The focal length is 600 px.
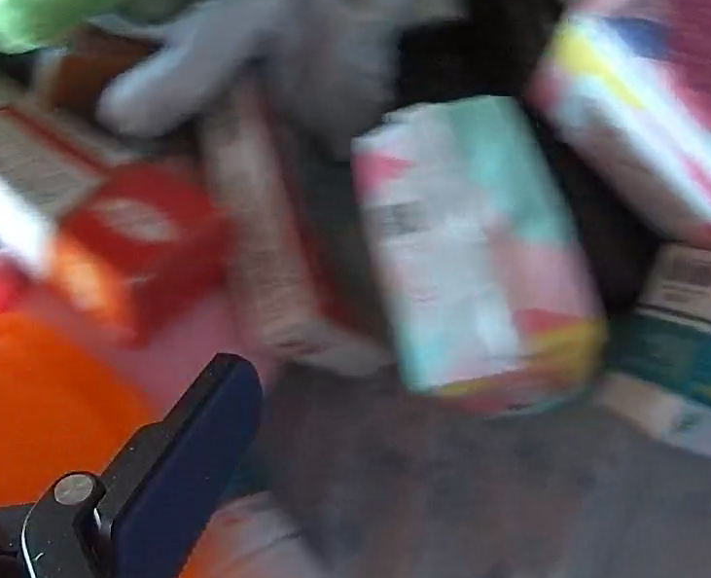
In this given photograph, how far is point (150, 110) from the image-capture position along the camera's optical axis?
0.538 ft

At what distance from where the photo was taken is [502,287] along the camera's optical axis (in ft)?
0.414

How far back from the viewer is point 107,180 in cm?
15.3

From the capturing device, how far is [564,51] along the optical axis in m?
0.140

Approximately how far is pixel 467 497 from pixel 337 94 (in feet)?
0.463

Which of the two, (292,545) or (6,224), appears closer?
(6,224)

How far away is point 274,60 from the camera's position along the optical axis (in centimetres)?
18.2

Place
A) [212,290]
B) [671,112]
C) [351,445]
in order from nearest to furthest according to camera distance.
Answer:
1. [671,112]
2. [212,290]
3. [351,445]

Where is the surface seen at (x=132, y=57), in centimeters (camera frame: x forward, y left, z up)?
(16.0, 6.9, 6.3)

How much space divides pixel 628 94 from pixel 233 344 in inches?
4.80

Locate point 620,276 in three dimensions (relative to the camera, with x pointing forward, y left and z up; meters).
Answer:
(0.180, -0.084, 0.002)

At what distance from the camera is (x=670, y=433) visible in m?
0.144

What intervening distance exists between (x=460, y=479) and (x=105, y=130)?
15.6 centimetres

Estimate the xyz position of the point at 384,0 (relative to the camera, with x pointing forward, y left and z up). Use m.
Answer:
(0.159, -0.006, 0.082)

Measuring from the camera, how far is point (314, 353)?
0.578 feet

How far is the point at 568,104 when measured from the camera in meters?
0.160

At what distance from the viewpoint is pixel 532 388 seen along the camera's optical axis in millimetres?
147

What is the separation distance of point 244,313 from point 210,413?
6.1cm

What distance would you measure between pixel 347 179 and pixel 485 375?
0.131 metres

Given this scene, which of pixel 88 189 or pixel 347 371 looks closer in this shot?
pixel 88 189

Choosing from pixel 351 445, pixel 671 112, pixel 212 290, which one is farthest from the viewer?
pixel 351 445

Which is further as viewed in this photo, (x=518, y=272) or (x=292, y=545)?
(x=292, y=545)
